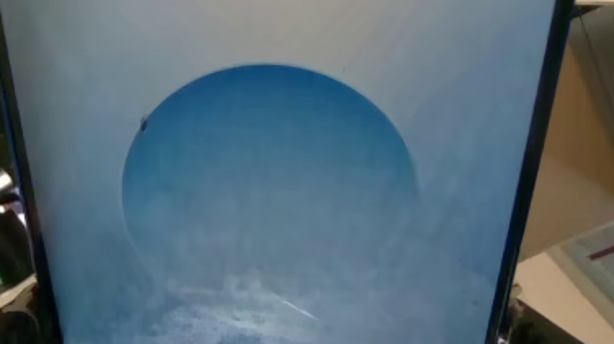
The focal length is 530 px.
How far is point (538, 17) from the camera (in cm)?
6.9
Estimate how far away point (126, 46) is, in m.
0.07
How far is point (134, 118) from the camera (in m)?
0.08
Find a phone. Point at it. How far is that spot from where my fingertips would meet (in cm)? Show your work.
Where the fingertips would meet: at (272, 321), depth: about 9.5 cm
Phone: at (278, 10), depth: about 7.0 cm
Ahead = object depth - fingertip depth = 7.0 - 9.5 = -2.5 cm
Right of the fingertips: about 0.1 cm
Down from the fingertips: about -5.0 cm
Total distance = sqrt(ahead^2 + right^2 + down^2) = sqrt((-2.5)^2 + 0.1^2 + (-5.0)^2) = 5.6 cm
